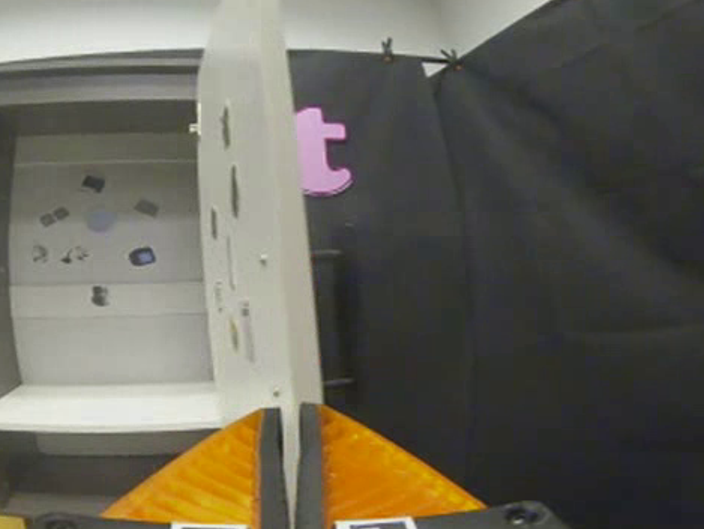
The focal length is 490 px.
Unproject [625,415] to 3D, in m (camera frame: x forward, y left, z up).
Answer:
(0.903, -0.602, -0.374)

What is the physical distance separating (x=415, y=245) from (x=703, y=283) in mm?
754

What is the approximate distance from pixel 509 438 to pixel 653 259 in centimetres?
63.4

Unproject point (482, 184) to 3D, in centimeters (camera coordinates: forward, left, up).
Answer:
(130.3, -36.3, 24.7)

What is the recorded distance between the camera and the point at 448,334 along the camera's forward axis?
50.92 inches

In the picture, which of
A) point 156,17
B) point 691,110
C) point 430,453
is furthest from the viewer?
point 156,17

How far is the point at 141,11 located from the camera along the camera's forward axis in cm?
185.9

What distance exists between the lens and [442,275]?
131.5 cm

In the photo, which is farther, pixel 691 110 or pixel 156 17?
pixel 156 17

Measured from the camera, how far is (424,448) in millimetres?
1234

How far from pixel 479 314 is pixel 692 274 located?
60.3 cm

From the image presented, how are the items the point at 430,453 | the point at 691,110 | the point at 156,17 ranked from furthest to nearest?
the point at 156,17 → the point at 430,453 → the point at 691,110

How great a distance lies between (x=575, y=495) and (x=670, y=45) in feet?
3.749

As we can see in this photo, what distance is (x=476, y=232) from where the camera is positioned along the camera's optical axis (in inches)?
52.02

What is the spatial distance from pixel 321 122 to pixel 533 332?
84.0 centimetres

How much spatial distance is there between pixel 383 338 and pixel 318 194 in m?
0.456

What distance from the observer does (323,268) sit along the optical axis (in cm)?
123.1

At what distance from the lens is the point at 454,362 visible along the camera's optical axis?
128.5 cm

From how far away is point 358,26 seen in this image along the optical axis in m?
2.343

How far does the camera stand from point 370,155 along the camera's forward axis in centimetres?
133.2

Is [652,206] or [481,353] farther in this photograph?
[481,353]

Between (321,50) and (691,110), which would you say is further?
(321,50)

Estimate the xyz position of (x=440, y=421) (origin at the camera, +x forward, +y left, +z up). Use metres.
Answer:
(1.253, -0.248, -0.483)
